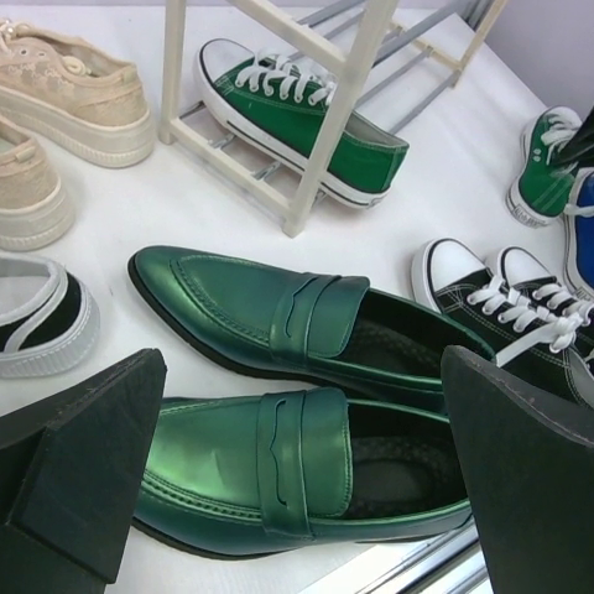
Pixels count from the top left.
1. If columns are counted from the image's right edge, is the black sneaker near (530, 339)'s column number minus the dark green loafer near (271, 473)'s positive or negative?
negative
2. An instruction says 'move ___ from the dark green loafer near (271, 473) to reach the black sneaker near (530, 339)' in the camera's view. Which word would make it wrong, right or left?
left
